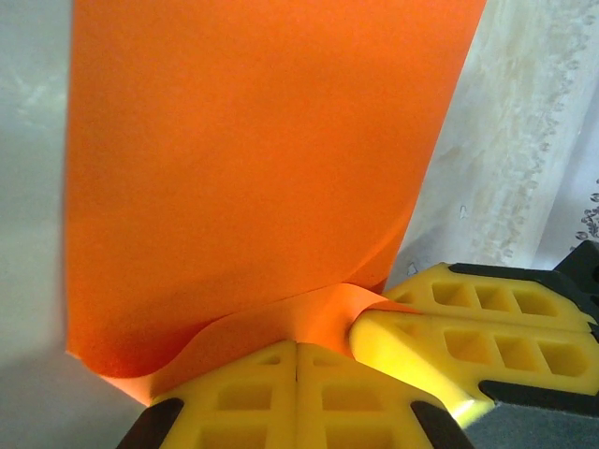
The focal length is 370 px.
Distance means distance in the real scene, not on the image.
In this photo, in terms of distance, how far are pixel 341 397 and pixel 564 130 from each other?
42.0 centimetres

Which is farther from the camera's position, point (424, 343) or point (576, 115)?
point (576, 115)

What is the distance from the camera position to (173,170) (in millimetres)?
54

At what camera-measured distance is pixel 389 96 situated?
0.09m

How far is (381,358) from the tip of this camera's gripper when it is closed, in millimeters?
26

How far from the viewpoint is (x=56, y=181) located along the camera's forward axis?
4.3 centimetres

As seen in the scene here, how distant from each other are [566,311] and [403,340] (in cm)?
5.1

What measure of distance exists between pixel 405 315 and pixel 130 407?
7.5 cm

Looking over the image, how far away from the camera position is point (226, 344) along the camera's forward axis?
75 mm

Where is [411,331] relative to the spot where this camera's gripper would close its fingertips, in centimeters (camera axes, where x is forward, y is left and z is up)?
(0.8, -3.2, 0.5)

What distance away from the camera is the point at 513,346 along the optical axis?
0.10 metres

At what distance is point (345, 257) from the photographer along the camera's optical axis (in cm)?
9.9

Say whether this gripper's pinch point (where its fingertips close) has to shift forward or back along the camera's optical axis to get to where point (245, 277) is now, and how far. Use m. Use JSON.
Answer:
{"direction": "back", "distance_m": 0.020}

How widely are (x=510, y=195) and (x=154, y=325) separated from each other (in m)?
0.26

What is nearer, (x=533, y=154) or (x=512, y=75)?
(x=512, y=75)

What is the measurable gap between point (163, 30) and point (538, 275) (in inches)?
5.03

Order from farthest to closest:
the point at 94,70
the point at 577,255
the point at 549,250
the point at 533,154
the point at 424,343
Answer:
the point at 549,250 → the point at 533,154 → the point at 577,255 → the point at 424,343 → the point at 94,70

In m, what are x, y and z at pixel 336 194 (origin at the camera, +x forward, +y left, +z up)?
(0.087, -0.010, 0.008)

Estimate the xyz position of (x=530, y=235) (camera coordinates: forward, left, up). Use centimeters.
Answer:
(40.9, -26.6, -0.9)

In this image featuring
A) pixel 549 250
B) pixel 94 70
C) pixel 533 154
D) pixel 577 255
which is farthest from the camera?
pixel 549 250

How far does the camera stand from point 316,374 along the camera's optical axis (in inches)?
2.89

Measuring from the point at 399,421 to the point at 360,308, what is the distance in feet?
0.17

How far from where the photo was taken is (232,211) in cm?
6.6

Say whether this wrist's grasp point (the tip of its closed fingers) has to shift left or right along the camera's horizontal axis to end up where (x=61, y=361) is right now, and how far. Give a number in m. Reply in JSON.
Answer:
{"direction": "left", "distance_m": 0.033}

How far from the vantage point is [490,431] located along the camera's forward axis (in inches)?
3.41

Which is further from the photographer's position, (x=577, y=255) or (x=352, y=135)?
(x=577, y=255)

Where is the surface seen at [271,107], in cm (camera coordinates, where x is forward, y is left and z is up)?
(6.4, 0.4, 2.1)
